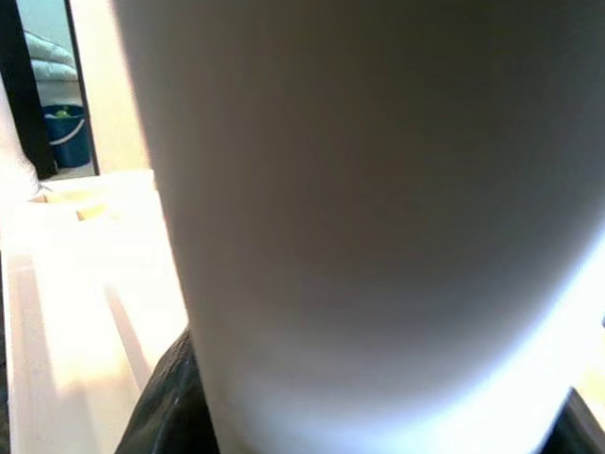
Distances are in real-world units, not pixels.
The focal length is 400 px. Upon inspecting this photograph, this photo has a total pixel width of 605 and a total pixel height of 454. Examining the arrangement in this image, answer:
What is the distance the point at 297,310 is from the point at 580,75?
0.137ft

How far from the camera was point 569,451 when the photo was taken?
61 millimetres

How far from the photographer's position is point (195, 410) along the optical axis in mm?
62

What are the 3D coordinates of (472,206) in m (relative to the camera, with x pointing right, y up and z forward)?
(0.020, 0.002, 0.046)

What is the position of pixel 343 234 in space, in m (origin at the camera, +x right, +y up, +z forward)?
(0.005, -0.001, 0.049)

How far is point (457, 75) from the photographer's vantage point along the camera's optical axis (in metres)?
0.042

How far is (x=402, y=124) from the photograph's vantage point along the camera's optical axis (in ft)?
0.143

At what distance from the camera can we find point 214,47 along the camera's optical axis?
4.4 cm

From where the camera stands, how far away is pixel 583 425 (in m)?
0.062

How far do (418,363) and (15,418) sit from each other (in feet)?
0.622

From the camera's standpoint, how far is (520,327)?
0.179ft

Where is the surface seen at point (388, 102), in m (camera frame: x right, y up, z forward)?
(0.009, 0.013, 0.043)

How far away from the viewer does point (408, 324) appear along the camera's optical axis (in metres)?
0.052

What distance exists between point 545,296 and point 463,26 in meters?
0.036

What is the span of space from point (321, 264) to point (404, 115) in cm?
2.0

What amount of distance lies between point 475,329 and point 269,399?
31mm

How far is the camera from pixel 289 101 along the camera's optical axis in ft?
0.148

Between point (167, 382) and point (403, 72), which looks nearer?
point (403, 72)
